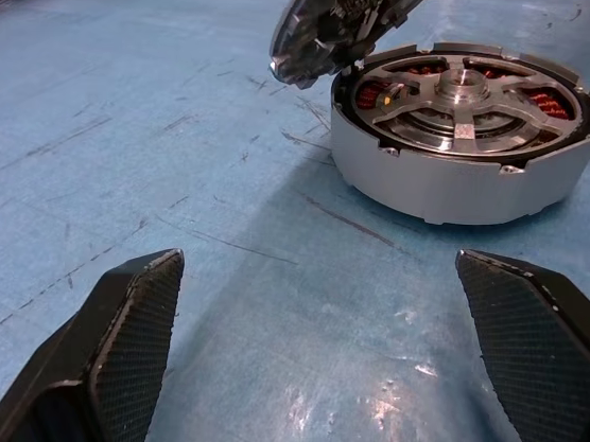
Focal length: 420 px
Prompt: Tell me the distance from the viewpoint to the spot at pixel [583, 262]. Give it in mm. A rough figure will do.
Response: Relative to the camera, the spot at pixel [583, 262] sits at a depth of 136 millimetres.

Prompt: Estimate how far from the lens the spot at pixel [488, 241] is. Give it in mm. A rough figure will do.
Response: From where the picture was taken, the spot at pixel [488, 241] is about 146 millimetres away.

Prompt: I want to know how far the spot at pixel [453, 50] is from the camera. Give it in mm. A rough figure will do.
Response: The range from the camera to the spot at pixel [453, 50] is 179 millimetres.

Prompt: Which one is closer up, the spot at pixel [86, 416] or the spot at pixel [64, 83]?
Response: Between the spot at pixel [86, 416] and the spot at pixel [64, 83], the one that comes first in depth is the spot at pixel [86, 416].

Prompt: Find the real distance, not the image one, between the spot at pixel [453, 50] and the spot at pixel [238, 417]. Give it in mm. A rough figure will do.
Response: The spot at pixel [238, 417] lies at a distance from the spot at pixel [453, 50] of about 165 millimetres.

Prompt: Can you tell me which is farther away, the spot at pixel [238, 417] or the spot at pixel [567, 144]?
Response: For the spot at pixel [238, 417] versus the spot at pixel [567, 144], the deeper object is the spot at pixel [567, 144].

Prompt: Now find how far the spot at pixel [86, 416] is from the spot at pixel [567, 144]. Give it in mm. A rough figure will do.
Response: The 3D distance between the spot at pixel [567, 144] and the spot at pixel [86, 416] comes to 147 millimetres.

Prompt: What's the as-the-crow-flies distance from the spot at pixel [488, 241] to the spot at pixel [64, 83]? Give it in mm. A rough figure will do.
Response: The estimated distance from the spot at pixel [64, 83] to the spot at pixel [488, 241] is 264 millimetres.

